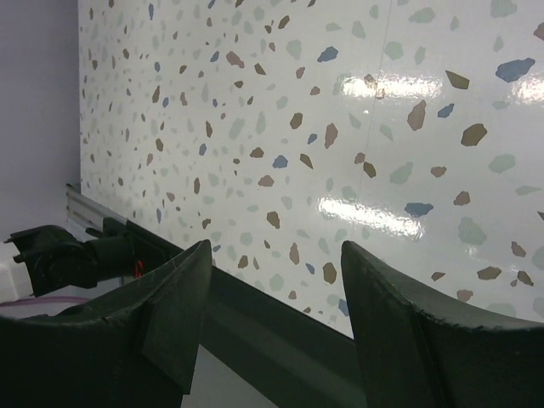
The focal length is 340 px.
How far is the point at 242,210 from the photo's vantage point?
36.2 cm

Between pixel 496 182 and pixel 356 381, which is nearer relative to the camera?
pixel 496 182

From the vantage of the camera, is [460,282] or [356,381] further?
[356,381]

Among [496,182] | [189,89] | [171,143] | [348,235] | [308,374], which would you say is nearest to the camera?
[496,182]

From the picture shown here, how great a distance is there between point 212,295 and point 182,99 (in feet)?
0.802

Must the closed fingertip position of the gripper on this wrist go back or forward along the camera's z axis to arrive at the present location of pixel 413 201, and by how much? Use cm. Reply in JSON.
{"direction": "forward", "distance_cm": 9.4}

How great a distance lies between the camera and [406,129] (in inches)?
9.51

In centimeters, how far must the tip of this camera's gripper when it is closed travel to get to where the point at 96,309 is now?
8.5

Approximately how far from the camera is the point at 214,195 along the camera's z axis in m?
0.390

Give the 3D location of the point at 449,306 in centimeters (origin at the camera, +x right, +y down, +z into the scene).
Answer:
(3.9, 2.2, 7.6)

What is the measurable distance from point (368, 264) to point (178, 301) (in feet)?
0.202

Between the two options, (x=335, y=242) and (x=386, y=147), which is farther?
(x=335, y=242)

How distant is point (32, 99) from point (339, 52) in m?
0.606

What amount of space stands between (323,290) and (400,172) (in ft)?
0.410

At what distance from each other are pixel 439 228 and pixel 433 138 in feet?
0.206

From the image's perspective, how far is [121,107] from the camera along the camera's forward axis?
1.699 feet

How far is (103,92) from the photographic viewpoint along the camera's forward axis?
55.5 cm

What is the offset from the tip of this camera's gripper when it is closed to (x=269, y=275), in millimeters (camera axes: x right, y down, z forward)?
(-9, 51, 196)

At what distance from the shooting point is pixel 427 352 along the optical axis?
0.064 metres

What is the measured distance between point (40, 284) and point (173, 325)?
40.1cm

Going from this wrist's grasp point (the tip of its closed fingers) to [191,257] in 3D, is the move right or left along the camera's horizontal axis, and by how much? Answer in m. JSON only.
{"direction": "left", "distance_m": 0.030}

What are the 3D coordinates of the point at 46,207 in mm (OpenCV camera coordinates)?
(-471, -3, 669)

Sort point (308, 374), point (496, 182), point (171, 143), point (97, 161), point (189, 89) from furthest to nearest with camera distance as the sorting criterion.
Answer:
point (97, 161)
point (171, 143)
point (189, 89)
point (308, 374)
point (496, 182)

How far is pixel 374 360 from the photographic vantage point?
0.100 m

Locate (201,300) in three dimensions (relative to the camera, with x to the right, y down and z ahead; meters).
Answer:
(-0.030, 0.035, 0.127)

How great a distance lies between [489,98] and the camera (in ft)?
0.678

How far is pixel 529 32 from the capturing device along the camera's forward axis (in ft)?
0.626
